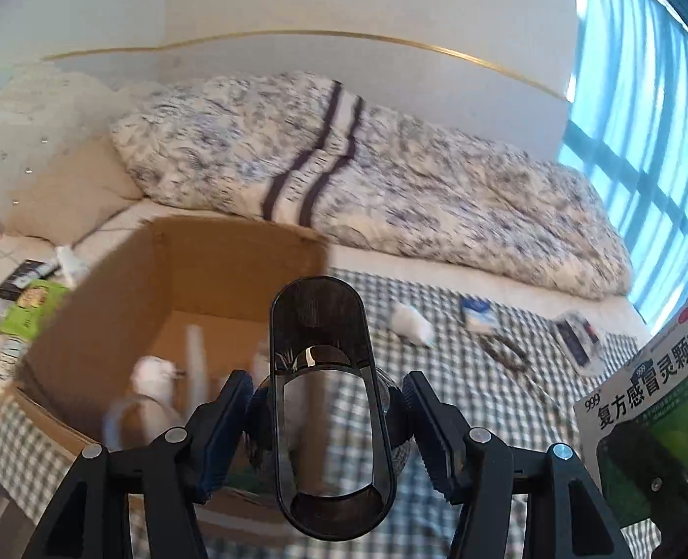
Question: Using depth, how far is the checked cloth seen at (436, 355) from the patterned quilt seen at (388, 177), in millimeters? Format: JSON
Answer: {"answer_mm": 544}

Question: Camera distance of the patterned quilt seen at (388, 177), in millimeters? Format: JSON
Answer: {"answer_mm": 776}

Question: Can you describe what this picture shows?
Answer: A black gripper holds a shiny dark object with a long opening over a bed with a checked cover, an open cardboard box, a few small items and a rolled-up floral quilt behind them.

Question: I need the depth offset of pixel (475, 186) relative to the small white packet seen at (411, 322), please. Give it in millimeters. Format: JSON
Answer: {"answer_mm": 393}

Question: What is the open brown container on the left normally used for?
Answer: It is normally used for storing, packing or carrying things.

